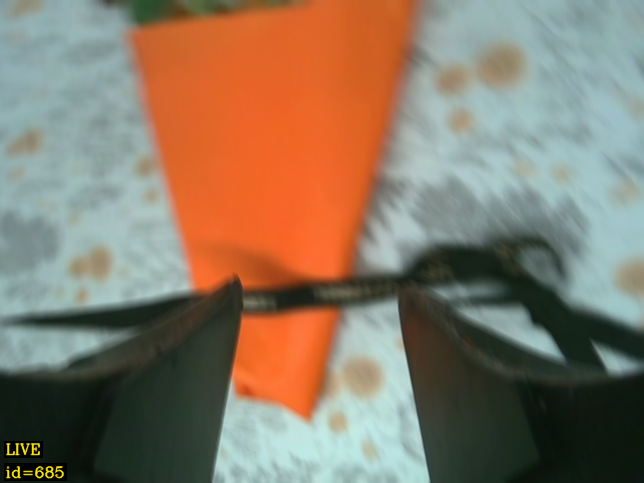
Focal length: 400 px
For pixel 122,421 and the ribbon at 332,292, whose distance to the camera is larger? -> the ribbon at 332,292
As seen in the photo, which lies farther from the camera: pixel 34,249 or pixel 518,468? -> pixel 34,249
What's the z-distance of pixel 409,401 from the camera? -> 0.36 meters
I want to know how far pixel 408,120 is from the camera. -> 0.36 meters
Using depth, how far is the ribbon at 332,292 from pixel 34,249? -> 0.47 meters
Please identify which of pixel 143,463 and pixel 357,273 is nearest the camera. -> pixel 143,463
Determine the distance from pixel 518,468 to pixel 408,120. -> 0.34 meters
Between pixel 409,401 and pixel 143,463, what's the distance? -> 0.33 meters
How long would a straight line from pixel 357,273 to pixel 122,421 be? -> 0.32 meters
